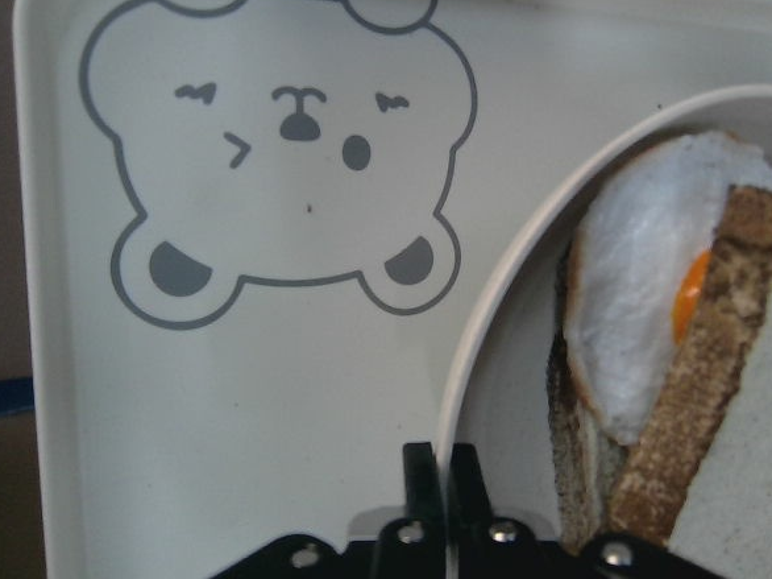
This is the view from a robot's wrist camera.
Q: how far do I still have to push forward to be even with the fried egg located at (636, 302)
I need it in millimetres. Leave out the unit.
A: 5
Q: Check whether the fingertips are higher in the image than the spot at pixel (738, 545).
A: yes
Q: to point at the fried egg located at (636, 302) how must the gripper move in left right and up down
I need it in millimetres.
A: right 52; up 47
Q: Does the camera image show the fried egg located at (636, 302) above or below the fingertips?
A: above
